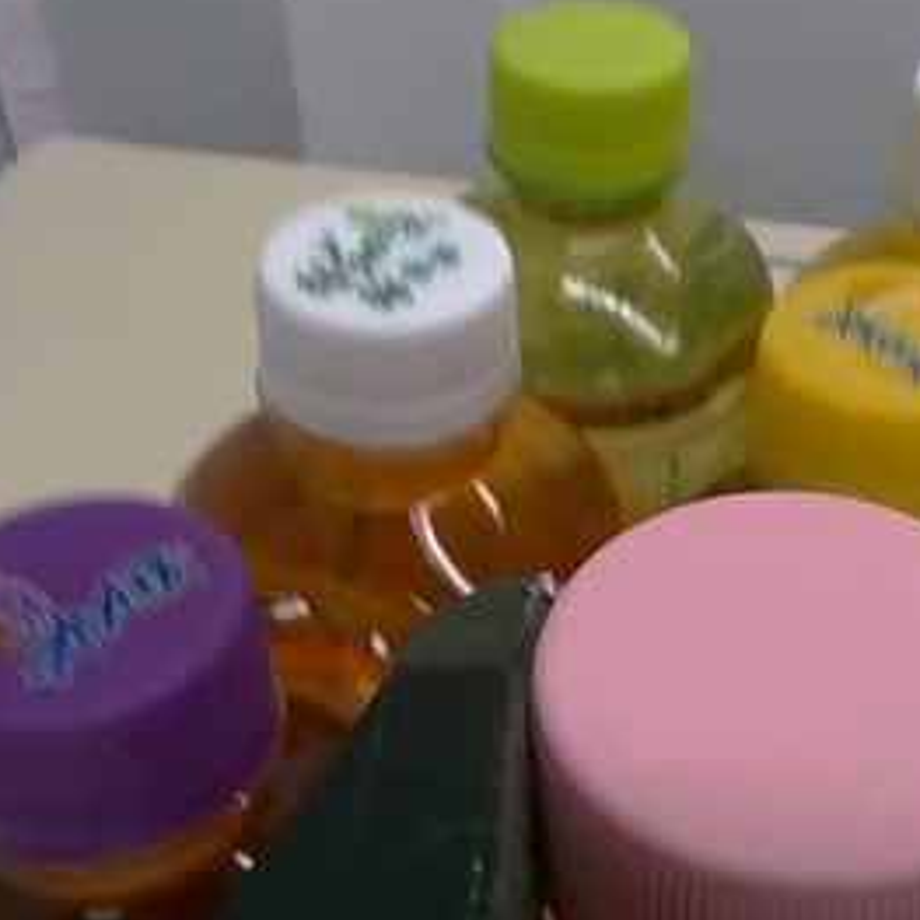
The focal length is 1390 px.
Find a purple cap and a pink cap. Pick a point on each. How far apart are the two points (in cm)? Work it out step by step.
Purple cap: at (85, 680), depth: about 10.9 cm
Pink cap: at (799, 704), depth: about 7.8 cm
Difference across the image: about 5.3 cm
Depth difference = 10.9 - 7.8 = 3.1 cm
Total distance = sqrt(difference across the image^2 + depth difference^2) = sqrt(5.3^2 + 3.1^2) = 6.1 cm
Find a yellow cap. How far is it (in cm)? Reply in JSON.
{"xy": [893, 365], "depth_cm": 14.4}
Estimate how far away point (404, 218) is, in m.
0.16
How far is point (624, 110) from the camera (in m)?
0.19
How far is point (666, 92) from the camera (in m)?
0.20
